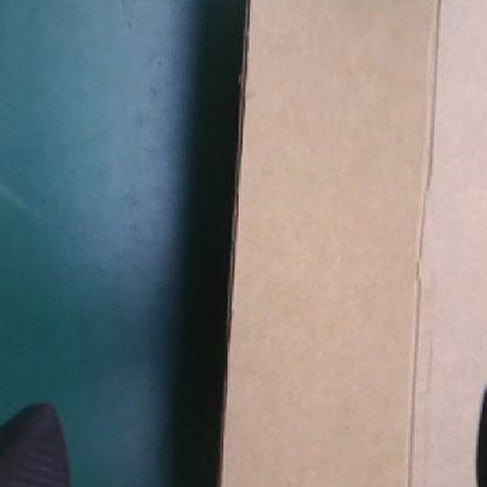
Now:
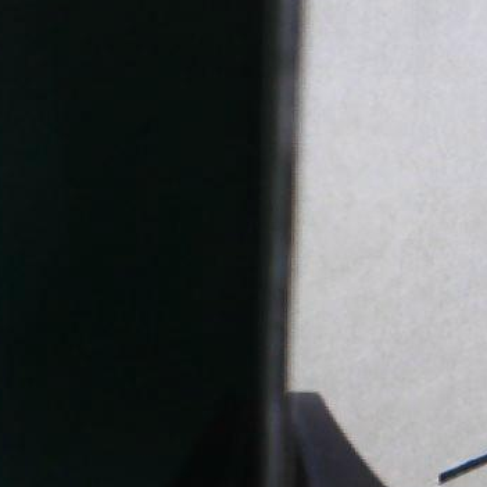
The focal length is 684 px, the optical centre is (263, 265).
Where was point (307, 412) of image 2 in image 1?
on the gripper
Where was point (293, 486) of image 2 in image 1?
on the gripper
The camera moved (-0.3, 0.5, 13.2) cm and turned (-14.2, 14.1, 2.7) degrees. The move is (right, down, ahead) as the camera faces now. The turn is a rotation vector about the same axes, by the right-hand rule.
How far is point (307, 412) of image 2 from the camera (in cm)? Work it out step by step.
Match in image 1: it moves with the camera, so can't triangulate
Estimated depth ≈ 10.7 cm
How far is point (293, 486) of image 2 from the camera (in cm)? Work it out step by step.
Match in image 1: it moves with the camera, so can't triangulate
Estimated depth ≈ 10.3 cm
